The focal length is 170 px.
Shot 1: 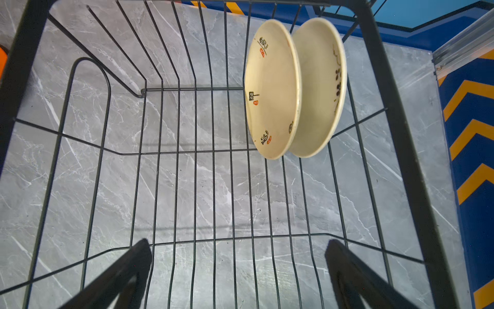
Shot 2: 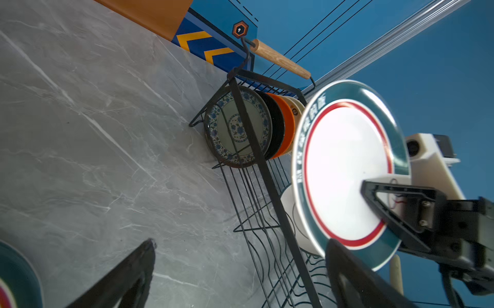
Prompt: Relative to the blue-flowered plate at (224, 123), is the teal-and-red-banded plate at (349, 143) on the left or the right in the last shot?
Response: Right.

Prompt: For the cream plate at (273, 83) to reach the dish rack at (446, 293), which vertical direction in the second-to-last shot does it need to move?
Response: Down.

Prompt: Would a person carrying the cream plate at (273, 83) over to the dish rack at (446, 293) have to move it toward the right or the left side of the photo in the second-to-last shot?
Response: Right.

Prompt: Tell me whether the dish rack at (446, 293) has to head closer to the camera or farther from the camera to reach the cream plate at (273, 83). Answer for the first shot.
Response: Farther.

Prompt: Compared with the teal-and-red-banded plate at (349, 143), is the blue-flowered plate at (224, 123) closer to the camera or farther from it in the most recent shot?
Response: Farther.

